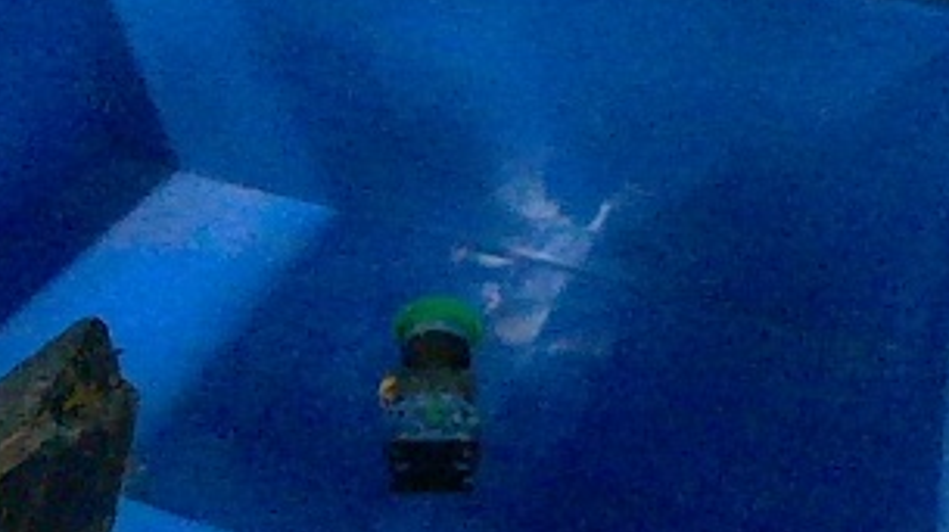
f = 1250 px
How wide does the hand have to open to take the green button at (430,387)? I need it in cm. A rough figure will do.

4

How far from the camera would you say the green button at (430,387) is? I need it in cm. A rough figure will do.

49

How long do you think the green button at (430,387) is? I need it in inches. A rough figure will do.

3

